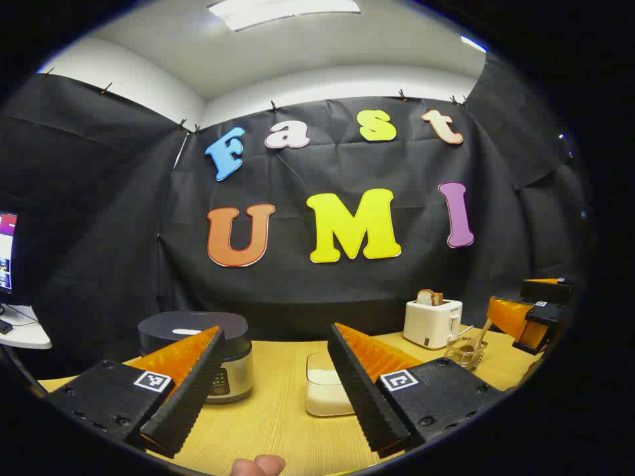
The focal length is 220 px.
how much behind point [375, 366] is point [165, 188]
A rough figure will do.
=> Around 79cm, I think.
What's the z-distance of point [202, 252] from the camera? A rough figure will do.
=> Depth: 80cm.
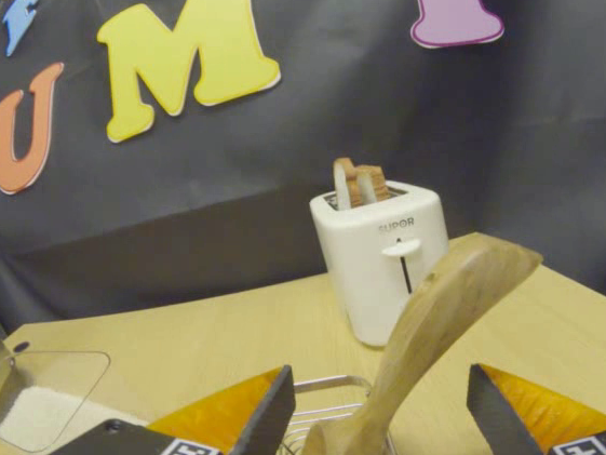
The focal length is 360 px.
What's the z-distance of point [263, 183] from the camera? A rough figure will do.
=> Depth: 56cm.
